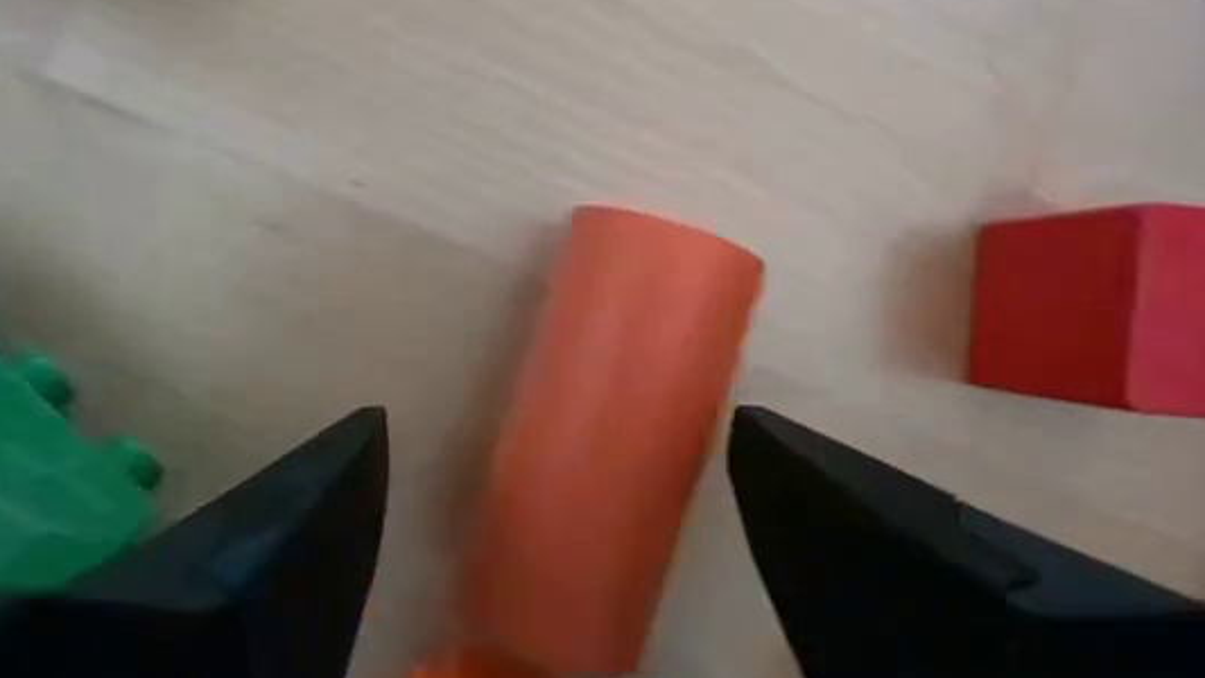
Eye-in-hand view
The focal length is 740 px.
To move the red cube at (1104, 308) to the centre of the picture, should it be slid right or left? left
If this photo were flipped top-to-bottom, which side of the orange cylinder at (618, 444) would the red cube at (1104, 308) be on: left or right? right
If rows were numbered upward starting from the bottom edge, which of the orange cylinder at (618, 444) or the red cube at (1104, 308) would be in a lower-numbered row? the orange cylinder
